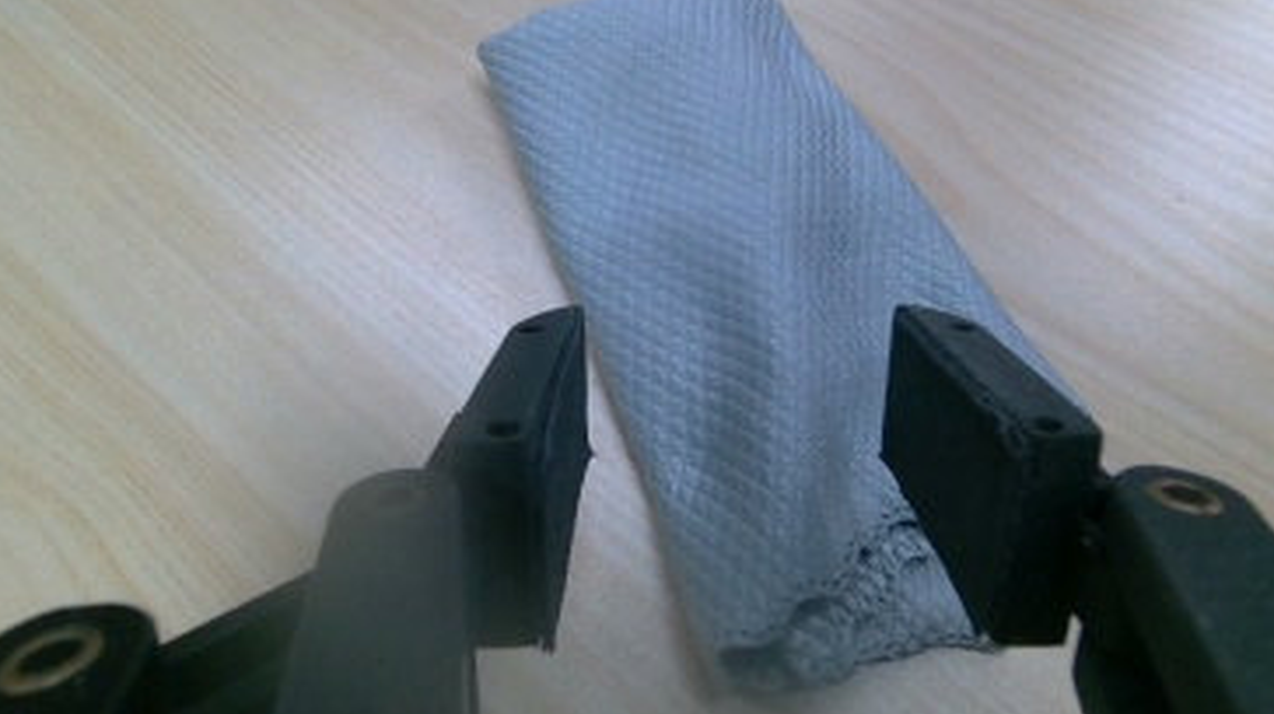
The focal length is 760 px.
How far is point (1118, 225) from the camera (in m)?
0.17
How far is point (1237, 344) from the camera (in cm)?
15.4
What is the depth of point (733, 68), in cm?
15.5
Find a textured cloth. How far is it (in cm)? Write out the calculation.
Position in the image: (747, 229)
Edges: (609, 382), (960, 252)
Size in the image = sqrt((960 - 609)^2 + (382 - 252)^2) = 374 px
Real size ≈ 7.2 cm
Distance = focal length * real size / size in the image = 760 * 7.2 / 374 = 14.6 cm
